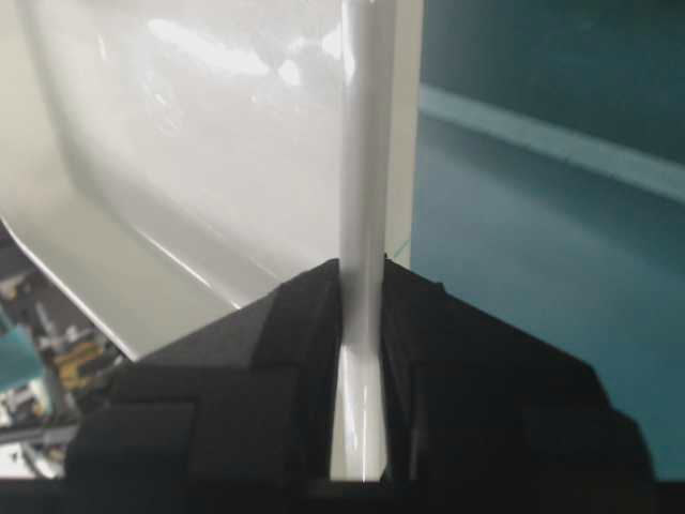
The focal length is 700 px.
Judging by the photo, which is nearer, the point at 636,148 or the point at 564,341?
the point at 636,148

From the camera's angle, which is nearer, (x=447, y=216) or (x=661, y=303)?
(x=661, y=303)

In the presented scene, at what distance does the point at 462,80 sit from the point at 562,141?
54mm

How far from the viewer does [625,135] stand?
0.24 meters

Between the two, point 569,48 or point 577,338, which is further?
point 577,338

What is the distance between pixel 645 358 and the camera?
0.28 metres

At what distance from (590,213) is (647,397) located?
3.27 inches

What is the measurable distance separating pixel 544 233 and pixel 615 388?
7.4cm

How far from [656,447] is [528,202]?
0.387 ft

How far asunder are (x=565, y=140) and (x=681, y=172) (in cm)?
4.7

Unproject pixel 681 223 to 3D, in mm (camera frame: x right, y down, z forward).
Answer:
(119, -15, 241)

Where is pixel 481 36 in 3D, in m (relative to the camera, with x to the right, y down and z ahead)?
(0.057, -0.092, 0.278)

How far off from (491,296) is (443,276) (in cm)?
3.4

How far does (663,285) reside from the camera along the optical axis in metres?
0.26

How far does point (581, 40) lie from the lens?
9.47 inches

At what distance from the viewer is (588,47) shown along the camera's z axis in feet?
0.79

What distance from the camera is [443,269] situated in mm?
364

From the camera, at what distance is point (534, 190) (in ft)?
0.95

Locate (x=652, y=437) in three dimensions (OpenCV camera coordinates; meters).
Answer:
(0.134, 0.072, 0.296)

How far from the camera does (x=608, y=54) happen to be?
0.770 feet

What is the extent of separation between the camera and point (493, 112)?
11.37 inches
